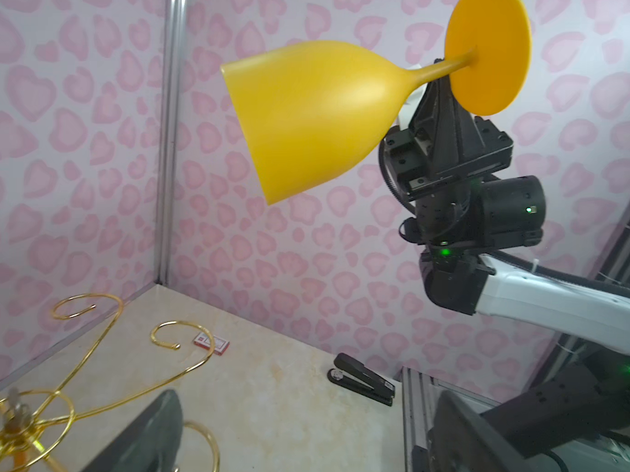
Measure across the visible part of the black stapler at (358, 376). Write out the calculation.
True size ≈ 14.1 cm
Endpoints: (334, 366), (395, 391)
Apparent size = √((395 - 334)² + (391 - 366)²) = 66 px
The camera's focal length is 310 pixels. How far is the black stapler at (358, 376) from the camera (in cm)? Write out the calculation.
Distance from the camera = focal length · true size / apparent size = 310 · 14.1 / 66 = 66.2 cm
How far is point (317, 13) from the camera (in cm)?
64.1
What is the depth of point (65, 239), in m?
0.606
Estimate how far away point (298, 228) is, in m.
0.787
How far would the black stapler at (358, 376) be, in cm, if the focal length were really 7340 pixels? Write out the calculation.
Distance from the camera = focal length · true size / apparent size = 7340 · 14.1 / 66 = 1568.1 cm
